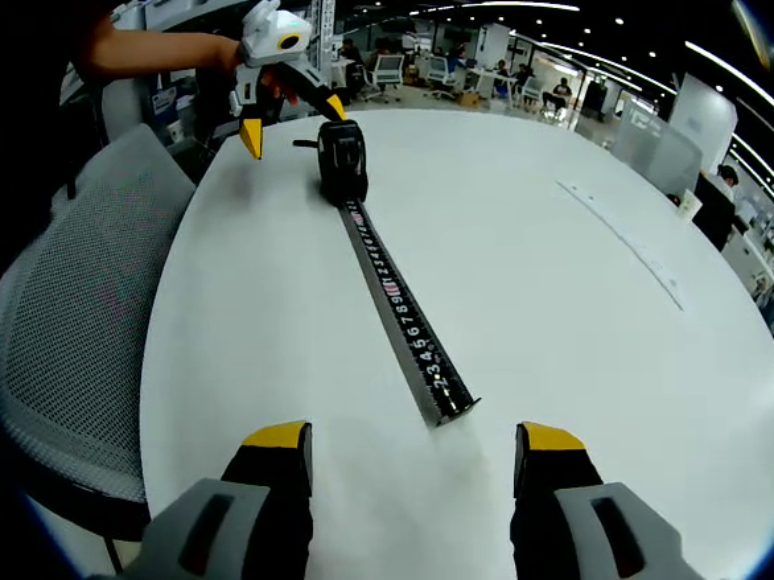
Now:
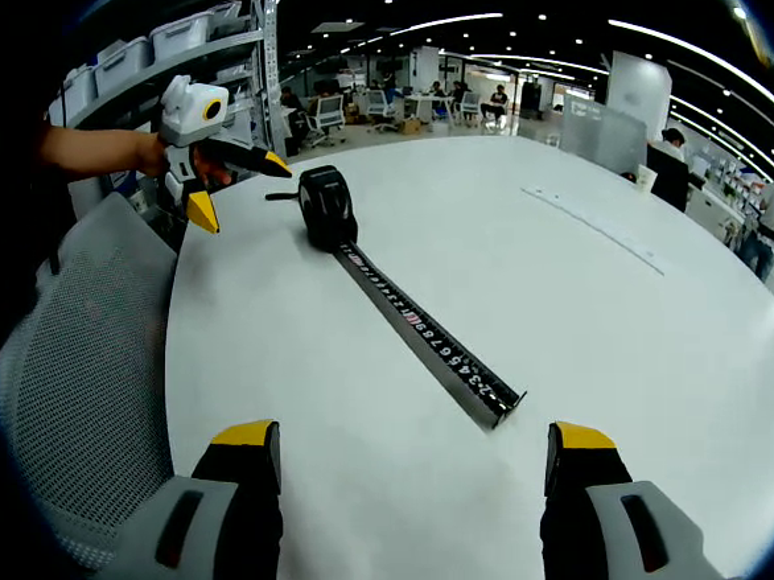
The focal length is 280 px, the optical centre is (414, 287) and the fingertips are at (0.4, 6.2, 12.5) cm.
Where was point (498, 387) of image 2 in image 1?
[454, 385]
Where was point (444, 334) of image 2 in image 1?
[417, 313]
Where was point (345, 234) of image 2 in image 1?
[354, 190]
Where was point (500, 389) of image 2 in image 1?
[455, 387]
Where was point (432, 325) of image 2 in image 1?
[409, 300]
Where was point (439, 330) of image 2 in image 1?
[414, 307]
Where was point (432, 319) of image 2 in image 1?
[411, 293]
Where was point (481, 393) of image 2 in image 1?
[435, 385]
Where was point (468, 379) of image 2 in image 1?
[425, 367]
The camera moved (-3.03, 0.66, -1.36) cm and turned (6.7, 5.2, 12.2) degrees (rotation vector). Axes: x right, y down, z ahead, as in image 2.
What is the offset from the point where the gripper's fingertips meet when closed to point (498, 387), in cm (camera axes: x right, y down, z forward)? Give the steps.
Match in image 1: (454, 385)
Lens distortion: too large to triangulate
Depth by eye ≈ 16.6 cm
Right of the camera ≈ 5.4 cm
Down from the camera ≈ 6.4 cm
Offset = (right, down, depth) - fingertips = (5.4, 6.4, 16.6) - (0.4, 6.2, 12.5) = (5.0, 0.2, 4.1) cm
If I closed now, would that point be between the fingertips? no
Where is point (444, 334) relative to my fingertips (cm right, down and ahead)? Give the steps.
Match in image 1: (417, 313)
Lens distortion: small
With the camera's turn undone = (417, 313) rotated by (-6.7, -5.2, -12.2) degrees = (401, 348)
Parallax in x = 401 - 444 = -43 px
Pixels from centre = 401 - 414 = -13 px
Depth = (focal length * move right - pixels from centre * move ahead) / parallax = (280 * (-3.03) - (-13) * (-1.36)) / (-43) = (-848.4 - 17.68) / (-43) = -866.08 / (-43) = 20.1 cm
Right of the camera = (x - centre x) * depth / focal length = (444 - 414) * 20.1 / 280 = 2.2 cm
Down from the camera = (y - centre y) * depth / focal length = (334 - 287) * 20.1 / 280 = 3.4 cm
Offset = (right, down, depth) - fingertips = (2.2, 3.4, 20.1) - (0.4, 6.2, 12.5) = (1.8, -2.8, 7.6) cm
If I closed now, would that point be between the fingertips? no
